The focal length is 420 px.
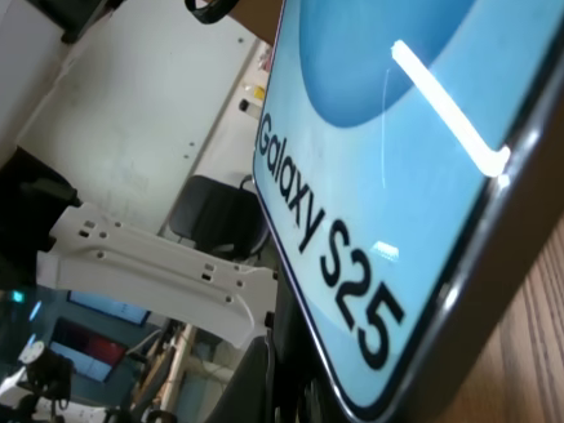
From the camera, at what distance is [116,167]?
2.906m

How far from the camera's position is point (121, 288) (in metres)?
0.344

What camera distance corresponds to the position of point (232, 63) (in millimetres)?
2461

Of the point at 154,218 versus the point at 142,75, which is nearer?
the point at 142,75

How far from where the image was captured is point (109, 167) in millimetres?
2909

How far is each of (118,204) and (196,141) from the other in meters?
0.809

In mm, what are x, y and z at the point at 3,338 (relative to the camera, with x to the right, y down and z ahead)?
(-2289, 1045, 3486)

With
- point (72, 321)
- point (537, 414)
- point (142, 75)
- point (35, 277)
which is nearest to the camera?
point (537, 414)

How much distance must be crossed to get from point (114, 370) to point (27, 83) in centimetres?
213.6

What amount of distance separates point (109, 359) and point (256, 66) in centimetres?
171.3

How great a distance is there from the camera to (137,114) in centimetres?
269.0

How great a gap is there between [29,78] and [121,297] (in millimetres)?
188

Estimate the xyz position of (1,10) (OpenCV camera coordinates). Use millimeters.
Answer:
(-133, -95, 197)

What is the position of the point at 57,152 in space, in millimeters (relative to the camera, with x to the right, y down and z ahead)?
(-1534, -402, 2876)

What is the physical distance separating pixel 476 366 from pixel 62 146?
10.006 feet

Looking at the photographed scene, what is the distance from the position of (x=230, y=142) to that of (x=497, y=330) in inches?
97.65

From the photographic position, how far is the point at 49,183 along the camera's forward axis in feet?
1.122

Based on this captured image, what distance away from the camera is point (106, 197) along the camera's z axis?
303.6cm

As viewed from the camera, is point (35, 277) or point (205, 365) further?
point (205, 365)

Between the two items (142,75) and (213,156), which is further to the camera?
(213,156)

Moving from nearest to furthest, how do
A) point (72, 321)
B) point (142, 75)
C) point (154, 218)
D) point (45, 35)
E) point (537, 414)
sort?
1. point (45, 35)
2. point (537, 414)
3. point (72, 321)
4. point (142, 75)
5. point (154, 218)

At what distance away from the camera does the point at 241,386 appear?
2.72 inches

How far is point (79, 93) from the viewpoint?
264.5 centimetres
